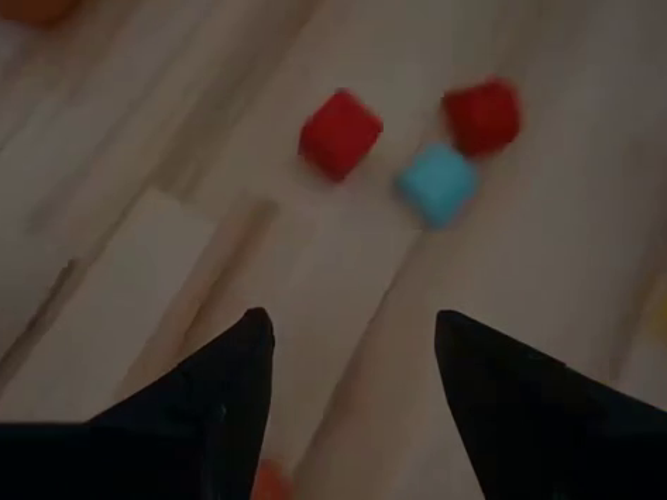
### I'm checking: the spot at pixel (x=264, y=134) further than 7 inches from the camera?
Yes.

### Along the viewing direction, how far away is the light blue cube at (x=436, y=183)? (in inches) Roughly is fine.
9 inches.

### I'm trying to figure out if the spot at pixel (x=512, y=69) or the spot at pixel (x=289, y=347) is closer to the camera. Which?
The spot at pixel (x=289, y=347).

